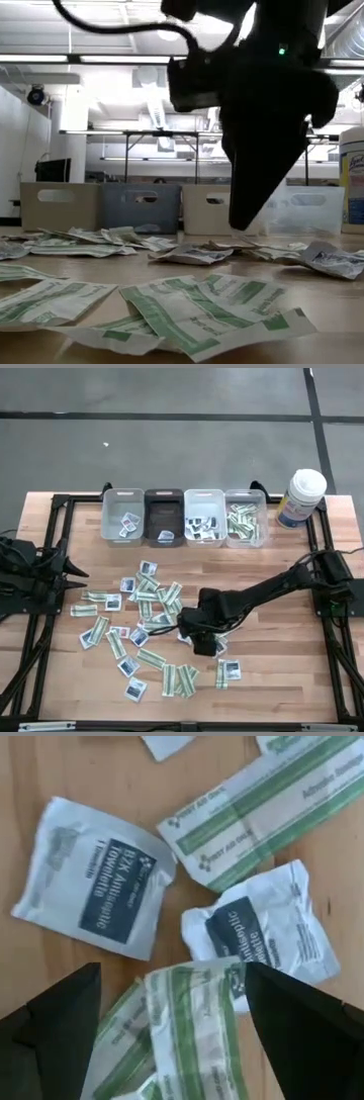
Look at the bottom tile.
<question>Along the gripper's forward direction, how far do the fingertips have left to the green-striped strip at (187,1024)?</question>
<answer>1.3 centimeters</answer>
